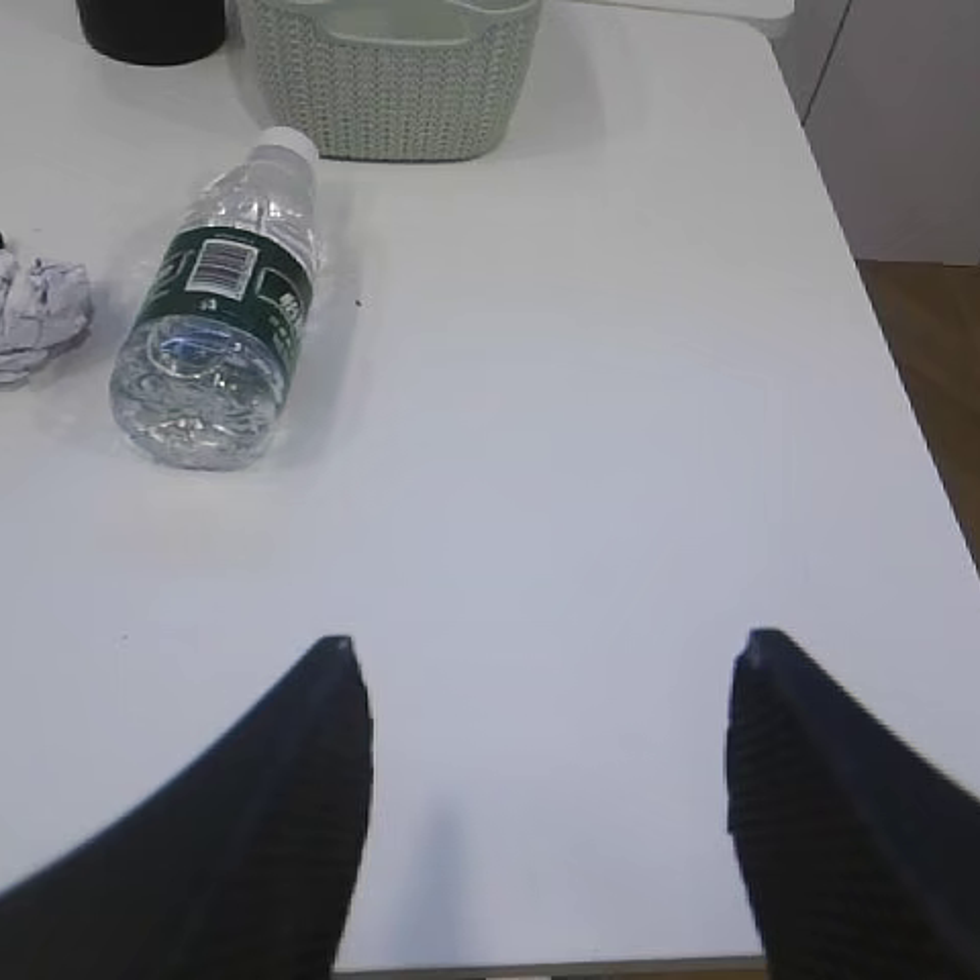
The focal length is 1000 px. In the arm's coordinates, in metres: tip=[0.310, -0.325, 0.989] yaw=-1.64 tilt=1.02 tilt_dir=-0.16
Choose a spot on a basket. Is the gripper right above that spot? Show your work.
Basket: at (384, 80)
Going straight down, the gripper lands at: (429, 941)
Error right in the image: about -0.041 m
Error up in the image: about 0.380 m
Image right, in the arm's axes = (cos(yaw), sin(yaw)) = (cos(-1.64), sin(-1.64)) = (-0.069, -0.998)
Image up, in the arm's axes = (-sin(yaw), cos(yaw)) = (0.998, -0.069)
Move = error right * image right + error up * image up = -0.041 * (-0.069, -0.998) + 0.380 * (0.998, -0.069) = (0.382, 0.015) m
New position = tip + move = (0.310, -0.325) + (0.382, 0.015) = (0.692, -0.310) m
Length of the move = sqrt(0.382^2 + 0.015^2) = 0.382 m
Lined up (within 0.02 m)? 0.382 >= 0.02, so no
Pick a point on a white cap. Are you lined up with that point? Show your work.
White cap: at (286, 137)
Going straight down, the gripper lands at: (429, 941)
Error right in the image: about -0.084 m
Error up in the image: about 0.340 m
Image right, in the arm's axes = (cos(yaw), sin(yaw)) = (cos(-1.64), sin(-1.64)) = (-0.069, -0.998)
Image up, in the arm's axes = (-sin(yaw), cos(yaw)) = (0.998, -0.069)
Move = error right * image right + error up * image up = -0.084 * (-0.069, -0.998) + 0.340 * (0.998, -0.069) = (0.345, 0.060) m
New position = tip + move = (0.310, -0.325) + (0.345, 0.060) = (0.655, -0.265) m
Length of the move = sqrt(0.345^2 + 0.060^2) = 0.350 m
Lined up (within 0.02 m)? 0.350 >= 0.02, so no
